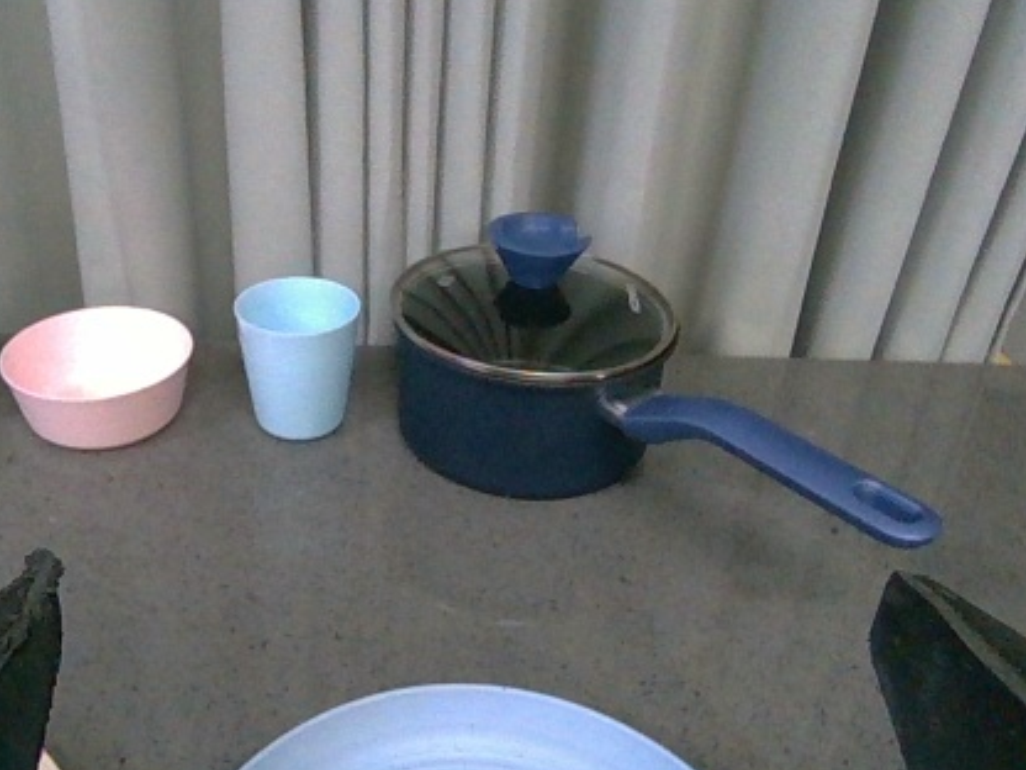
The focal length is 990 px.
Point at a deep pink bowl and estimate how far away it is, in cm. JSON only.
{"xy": [94, 373], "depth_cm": 65.1}
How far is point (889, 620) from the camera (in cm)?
9.8
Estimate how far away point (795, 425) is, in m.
0.630
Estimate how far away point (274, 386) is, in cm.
58.7
